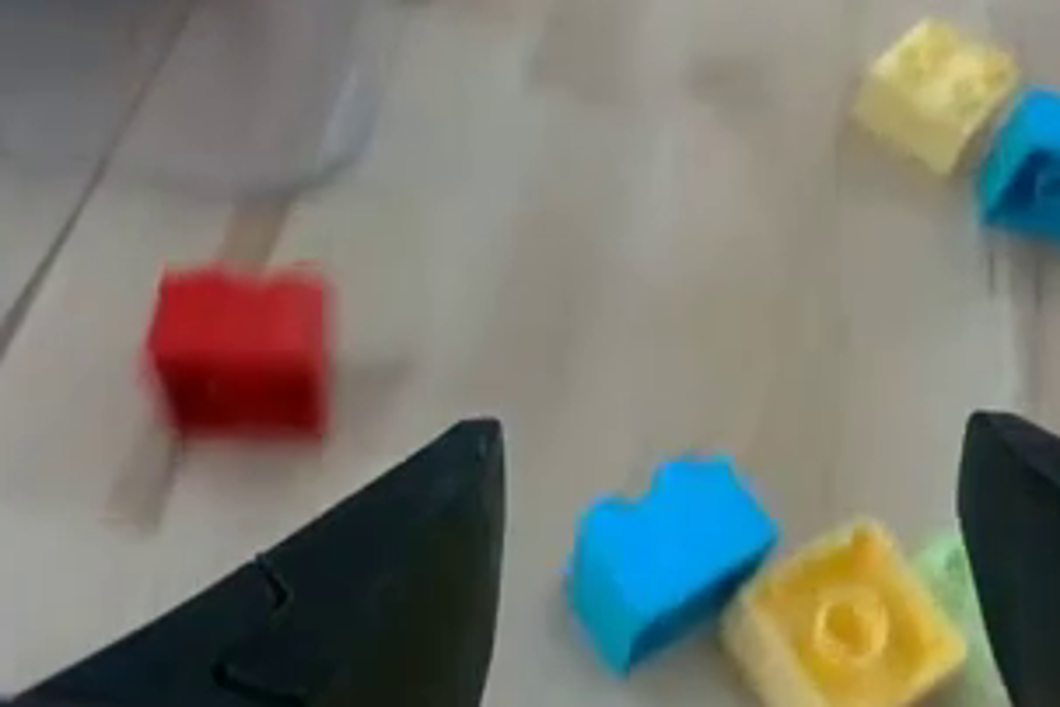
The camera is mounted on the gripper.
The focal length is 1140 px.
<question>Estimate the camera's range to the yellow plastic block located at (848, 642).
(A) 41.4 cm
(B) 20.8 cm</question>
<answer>B</answer>
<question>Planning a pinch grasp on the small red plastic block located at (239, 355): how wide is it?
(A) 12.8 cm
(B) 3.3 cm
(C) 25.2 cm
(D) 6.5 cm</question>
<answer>B</answer>
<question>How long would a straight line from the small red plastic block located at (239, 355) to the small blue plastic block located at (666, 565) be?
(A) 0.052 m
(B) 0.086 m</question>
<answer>B</answer>
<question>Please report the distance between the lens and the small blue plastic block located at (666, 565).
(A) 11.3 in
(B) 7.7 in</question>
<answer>B</answer>
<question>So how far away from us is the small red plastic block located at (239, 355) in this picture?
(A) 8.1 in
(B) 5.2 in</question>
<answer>A</answer>
